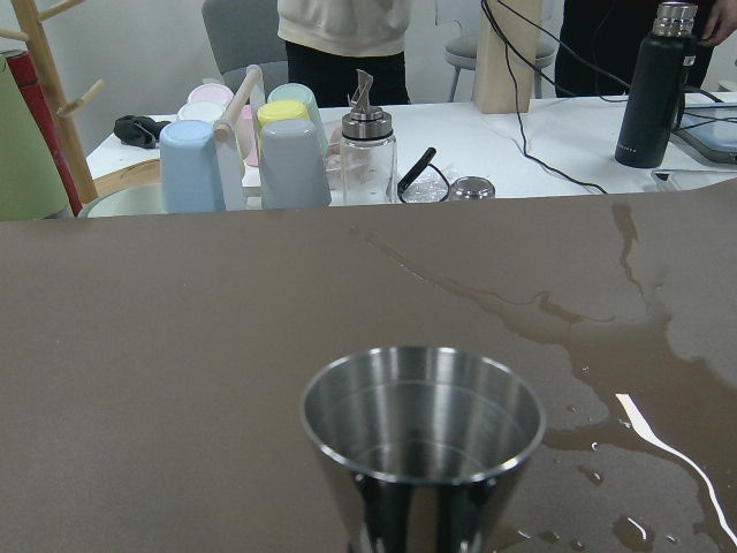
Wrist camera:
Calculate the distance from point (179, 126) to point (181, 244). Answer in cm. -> 14.9 cm
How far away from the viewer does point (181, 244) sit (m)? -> 0.456 m
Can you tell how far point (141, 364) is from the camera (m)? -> 0.333 m
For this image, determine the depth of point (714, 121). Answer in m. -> 0.907 m
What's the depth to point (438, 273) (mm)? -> 410 mm
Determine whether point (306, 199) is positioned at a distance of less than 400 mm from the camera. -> No
